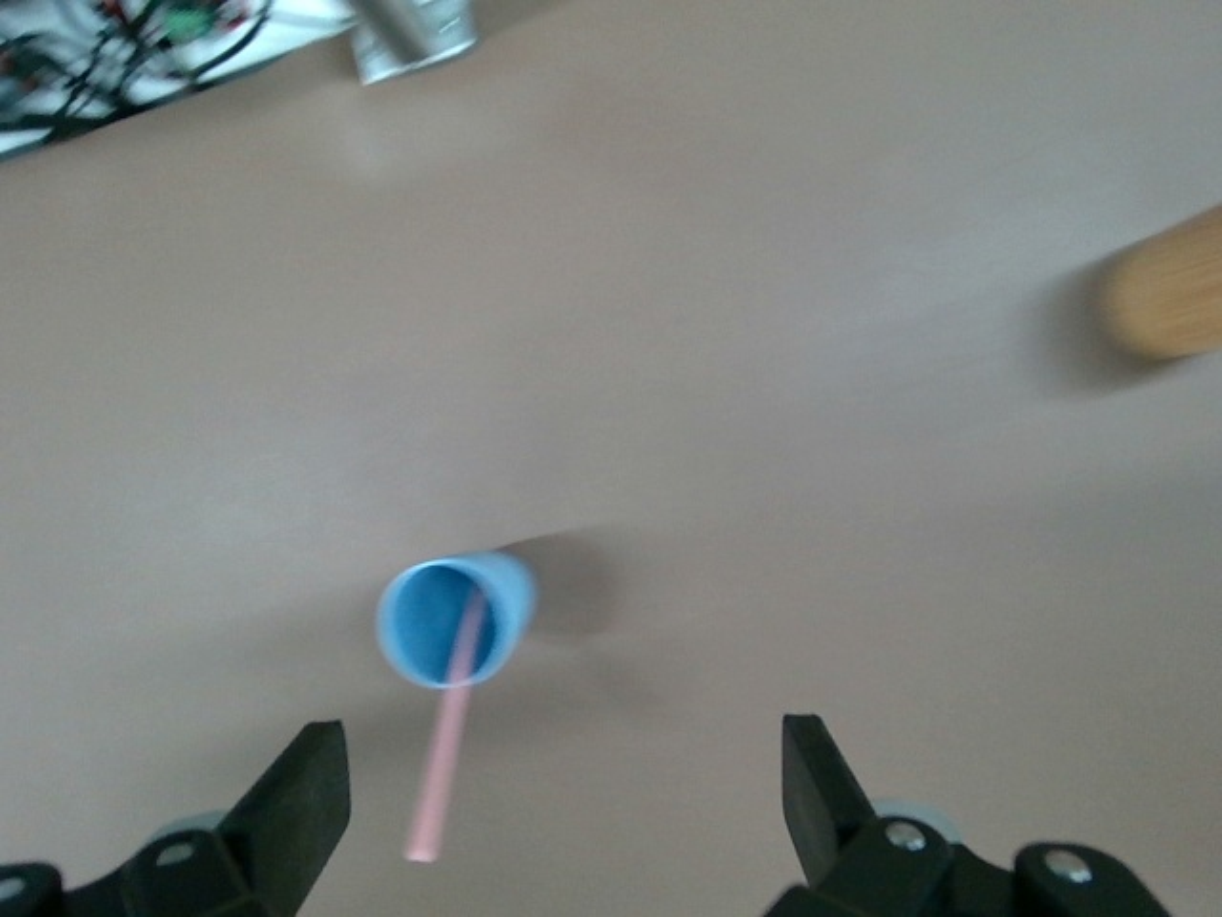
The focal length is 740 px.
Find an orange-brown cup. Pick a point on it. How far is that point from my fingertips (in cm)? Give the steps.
Where the fingertips would meet: pixel (566, 730), depth ≈ 16.4 cm
Orange-brown cup: pixel (1167, 300), depth ≈ 42.2 cm
Forward = object depth - fingertip depth = 42.2 - 16.4 = 25.8 cm
Right of the fingertips ≈ 33.0 cm
Down from the fingertips ≈ -15.3 cm
Total distance = sqrt(forward^2 + right^2 + down^2) = sqrt(25.8^2 + 33.0^2 + (-15.3)^2) = 44.6 cm
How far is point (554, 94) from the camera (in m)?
0.52
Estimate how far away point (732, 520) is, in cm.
51.4
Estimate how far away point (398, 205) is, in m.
0.54
